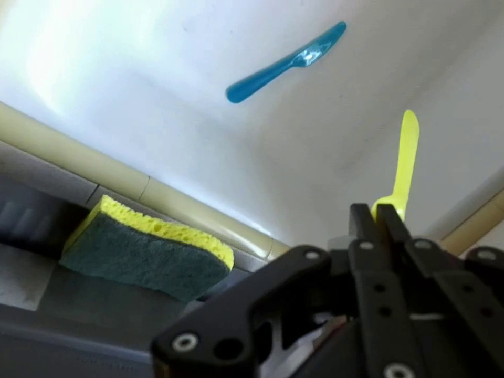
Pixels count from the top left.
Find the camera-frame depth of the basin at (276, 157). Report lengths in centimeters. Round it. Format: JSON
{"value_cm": 56}

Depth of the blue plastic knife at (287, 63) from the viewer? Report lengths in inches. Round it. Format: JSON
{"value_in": 19}

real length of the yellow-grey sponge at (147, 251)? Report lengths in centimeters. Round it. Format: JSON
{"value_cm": 12}

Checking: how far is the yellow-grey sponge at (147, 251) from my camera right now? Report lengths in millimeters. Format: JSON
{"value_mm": 301}

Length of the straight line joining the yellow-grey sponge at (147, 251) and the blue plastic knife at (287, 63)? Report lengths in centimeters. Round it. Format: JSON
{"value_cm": 30}

